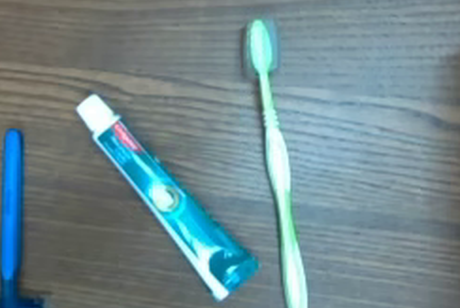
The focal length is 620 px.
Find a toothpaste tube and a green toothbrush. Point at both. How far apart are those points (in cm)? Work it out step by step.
Toothpaste tube: pixel (223, 263), depth ≈ 36.9 cm
Green toothbrush: pixel (261, 51), depth ≈ 37.4 cm
Gap across the image ≈ 13.0 cm
Depth gap = 37.4 − 36.9 = 0.5 cm
Straight-line distance = √(gap across the image² + depth gap²) = √(13.0² + 0.5²) = 13.0 cm
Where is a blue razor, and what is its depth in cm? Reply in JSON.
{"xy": [10, 305], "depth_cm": 36.9}
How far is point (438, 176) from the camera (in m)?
0.38
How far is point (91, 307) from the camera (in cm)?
37.9
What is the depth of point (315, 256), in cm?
37.7
